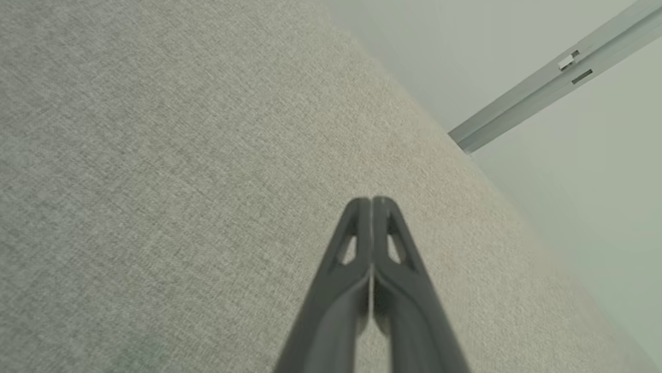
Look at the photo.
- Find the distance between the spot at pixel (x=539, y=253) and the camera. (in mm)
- 443 millimeters.
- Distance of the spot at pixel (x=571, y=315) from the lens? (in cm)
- 41.0 centimeters.
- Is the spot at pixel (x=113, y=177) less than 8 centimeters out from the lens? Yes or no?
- No.
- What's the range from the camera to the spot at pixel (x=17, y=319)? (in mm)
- 135 millimeters.
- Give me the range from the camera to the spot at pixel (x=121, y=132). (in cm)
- 18.5 centimeters.
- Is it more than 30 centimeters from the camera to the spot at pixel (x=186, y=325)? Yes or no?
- No.
